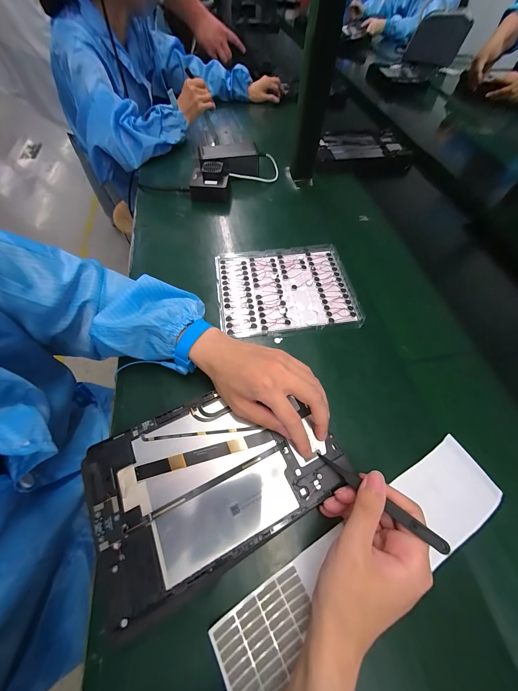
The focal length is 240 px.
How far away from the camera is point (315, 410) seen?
0.232 metres

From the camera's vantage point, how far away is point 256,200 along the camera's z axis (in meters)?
0.510

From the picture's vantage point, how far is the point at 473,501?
0.249 meters

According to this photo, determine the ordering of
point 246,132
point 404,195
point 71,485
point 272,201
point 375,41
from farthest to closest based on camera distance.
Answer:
point 375,41, point 246,132, point 404,195, point 272,201, point 71,485

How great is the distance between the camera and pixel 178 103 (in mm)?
581

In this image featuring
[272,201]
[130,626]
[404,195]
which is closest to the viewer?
[130,626]

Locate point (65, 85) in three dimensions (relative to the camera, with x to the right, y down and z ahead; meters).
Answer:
(-0.465, -0.627, 0.567)

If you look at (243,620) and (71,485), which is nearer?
(243,620)

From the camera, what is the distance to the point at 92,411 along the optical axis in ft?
1.298

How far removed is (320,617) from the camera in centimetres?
17.1

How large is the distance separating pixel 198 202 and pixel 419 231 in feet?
2.157

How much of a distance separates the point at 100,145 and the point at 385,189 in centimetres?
71.7

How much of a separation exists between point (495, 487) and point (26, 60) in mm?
1599

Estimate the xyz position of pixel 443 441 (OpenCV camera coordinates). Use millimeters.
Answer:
(219, 114, 280)

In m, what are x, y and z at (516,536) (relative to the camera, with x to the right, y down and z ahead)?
(0.262, 0.195, 0.240)

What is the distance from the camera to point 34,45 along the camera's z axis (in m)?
0.733

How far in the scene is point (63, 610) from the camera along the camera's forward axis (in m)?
0.301

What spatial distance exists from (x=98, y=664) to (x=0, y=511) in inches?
5.89

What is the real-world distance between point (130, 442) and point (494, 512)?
1.275ft

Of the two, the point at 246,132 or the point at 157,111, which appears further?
the point at 246,132

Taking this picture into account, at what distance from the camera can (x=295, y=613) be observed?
0.683 ft

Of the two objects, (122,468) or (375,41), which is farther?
(375,41)

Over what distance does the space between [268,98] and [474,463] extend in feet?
3.562
